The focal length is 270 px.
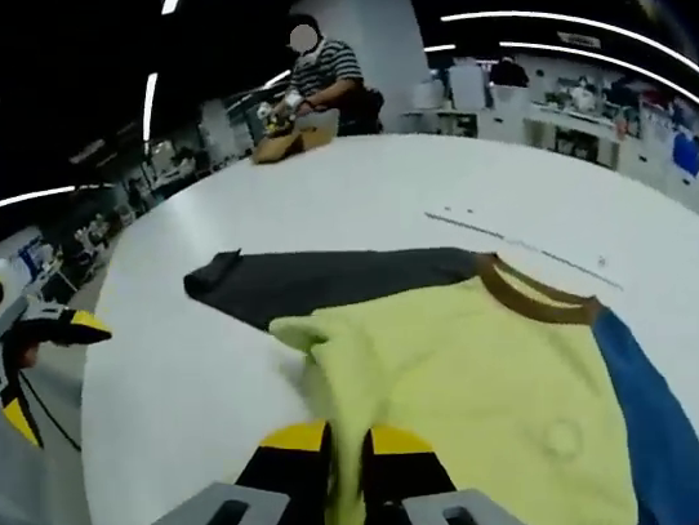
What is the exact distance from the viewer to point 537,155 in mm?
579

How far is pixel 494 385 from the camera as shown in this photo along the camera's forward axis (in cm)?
15.2

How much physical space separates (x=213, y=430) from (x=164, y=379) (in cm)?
10.1

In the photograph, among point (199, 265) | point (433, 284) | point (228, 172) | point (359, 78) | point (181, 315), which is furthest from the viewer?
point (228, 172)

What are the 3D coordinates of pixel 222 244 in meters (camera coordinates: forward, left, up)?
(0.463, 0.231, 0.038)

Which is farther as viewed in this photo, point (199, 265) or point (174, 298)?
point (199, 265)

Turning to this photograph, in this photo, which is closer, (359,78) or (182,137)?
(359,78)

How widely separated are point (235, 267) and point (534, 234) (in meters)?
0.409

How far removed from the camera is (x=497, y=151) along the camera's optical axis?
2.061ft

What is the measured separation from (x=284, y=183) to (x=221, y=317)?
0.517m

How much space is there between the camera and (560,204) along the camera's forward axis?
0.342m

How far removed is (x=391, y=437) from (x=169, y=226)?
0.892 m

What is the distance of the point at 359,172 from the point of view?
0.631m

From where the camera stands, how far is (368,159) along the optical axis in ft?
2.421

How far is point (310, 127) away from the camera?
119.9 cm

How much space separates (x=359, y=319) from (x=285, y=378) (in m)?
0.081

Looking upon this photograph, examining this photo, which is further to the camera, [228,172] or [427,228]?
[228,172]

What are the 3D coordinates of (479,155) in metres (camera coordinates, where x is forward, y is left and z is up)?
(0.613, -0.332, 0.284)

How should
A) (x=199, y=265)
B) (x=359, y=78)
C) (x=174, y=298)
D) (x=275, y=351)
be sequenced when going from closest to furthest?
(x=275, y=351) → (x=174, y=298) → (x=199, y=265) → (x=359, y=78)

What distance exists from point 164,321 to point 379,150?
2.488 feet

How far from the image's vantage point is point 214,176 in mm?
1395

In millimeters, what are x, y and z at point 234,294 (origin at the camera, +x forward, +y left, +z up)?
(314, 142, -37)

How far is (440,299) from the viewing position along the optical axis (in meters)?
0.230
